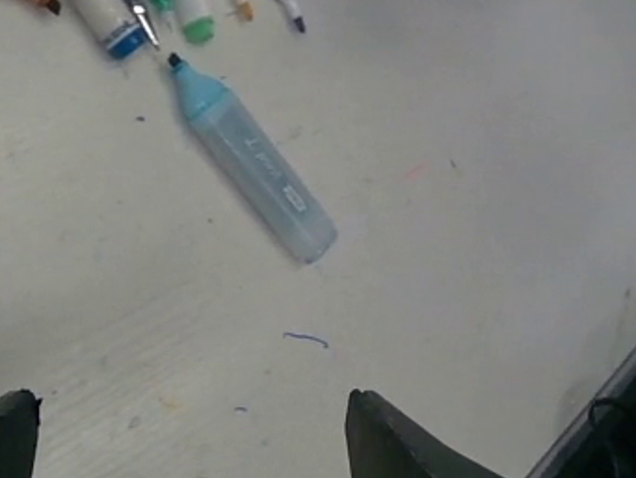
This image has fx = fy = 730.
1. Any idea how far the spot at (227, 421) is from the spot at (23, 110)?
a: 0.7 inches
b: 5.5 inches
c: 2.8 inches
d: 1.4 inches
b
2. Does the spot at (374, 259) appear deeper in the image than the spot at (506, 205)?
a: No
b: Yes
a
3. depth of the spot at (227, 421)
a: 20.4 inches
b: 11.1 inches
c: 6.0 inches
b
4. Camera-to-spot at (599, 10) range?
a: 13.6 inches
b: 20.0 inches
b
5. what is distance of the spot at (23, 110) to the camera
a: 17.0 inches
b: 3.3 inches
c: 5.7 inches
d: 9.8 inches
d
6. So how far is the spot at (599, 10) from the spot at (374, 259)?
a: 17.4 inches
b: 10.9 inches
b
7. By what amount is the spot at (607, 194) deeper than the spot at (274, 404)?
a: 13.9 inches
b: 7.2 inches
b
